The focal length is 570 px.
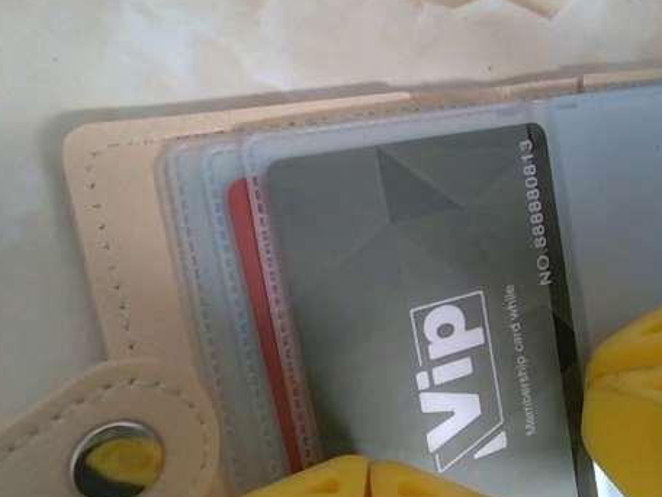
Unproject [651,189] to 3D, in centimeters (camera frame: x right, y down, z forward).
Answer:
(7.1, -1.3, 12.3)

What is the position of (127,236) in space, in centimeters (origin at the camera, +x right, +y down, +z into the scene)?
(-3.0, -0.2, 8.7)

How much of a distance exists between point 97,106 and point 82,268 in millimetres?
24

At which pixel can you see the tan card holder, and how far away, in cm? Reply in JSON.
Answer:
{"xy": [113, 230], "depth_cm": 8.7}

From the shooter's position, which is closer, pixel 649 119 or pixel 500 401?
pixel 500 401

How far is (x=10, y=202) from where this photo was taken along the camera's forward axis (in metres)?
0.08

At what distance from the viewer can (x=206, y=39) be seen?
9.5cm

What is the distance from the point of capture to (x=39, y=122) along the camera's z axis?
3.33 inches

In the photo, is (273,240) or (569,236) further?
(569,236)

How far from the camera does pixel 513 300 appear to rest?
106mm

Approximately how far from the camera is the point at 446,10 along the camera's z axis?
0.11 m

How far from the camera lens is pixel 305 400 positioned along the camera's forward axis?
0.296 feet

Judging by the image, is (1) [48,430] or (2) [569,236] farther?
(2) [569,236]

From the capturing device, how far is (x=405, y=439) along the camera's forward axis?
0.10 metres

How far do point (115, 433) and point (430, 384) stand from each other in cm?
5.1

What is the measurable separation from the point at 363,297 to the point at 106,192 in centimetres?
4.3

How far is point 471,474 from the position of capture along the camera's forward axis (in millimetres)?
101
